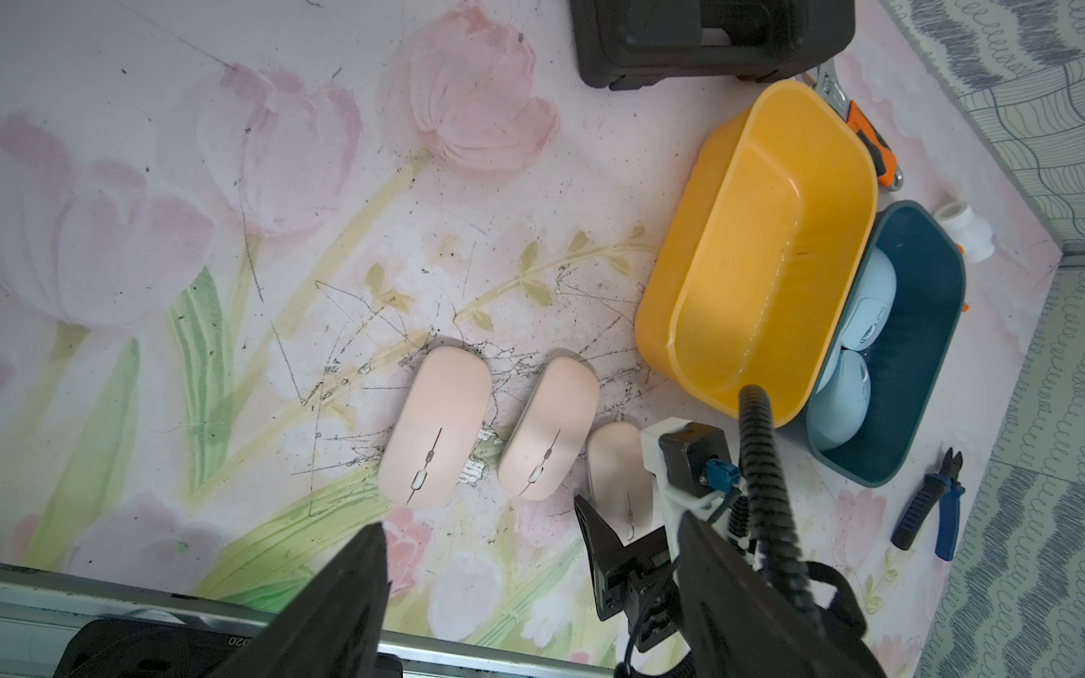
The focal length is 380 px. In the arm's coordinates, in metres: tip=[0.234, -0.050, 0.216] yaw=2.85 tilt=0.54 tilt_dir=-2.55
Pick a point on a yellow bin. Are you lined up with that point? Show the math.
Yellow bin: at (774, 217)
Spot straight below the gripper: (443, 391)
Gap right in the picture ≈ 0.326 m
Gap up in the picture ≈ 0.136 m
Picture right, in the arm's axes = (cos(yaw), sin(yaw)) = (cos(2.85), sin(2.85)) = (-0.958, 0.287)
Picture up, in the arm's axes = (-sin(yaw), cos(yaw)) = (-0.287, -0.958)
Move = gap right * picture right + gap up * picture up = 0.326 * (-0.958, 0.287) + 0.136 * (-0.287, -0.958) = (-0.351, -0.037) m
New position = tip + move = (0.234, -0.050) + (-0.351, -0.037) = (-0.117, -0.087) m
Distance to move = sqrt((-0.351)^2 + (-0.037)^2) = 0.353 m
Lined up (within 0.02 m)? 0.353 >= 0.02, so no
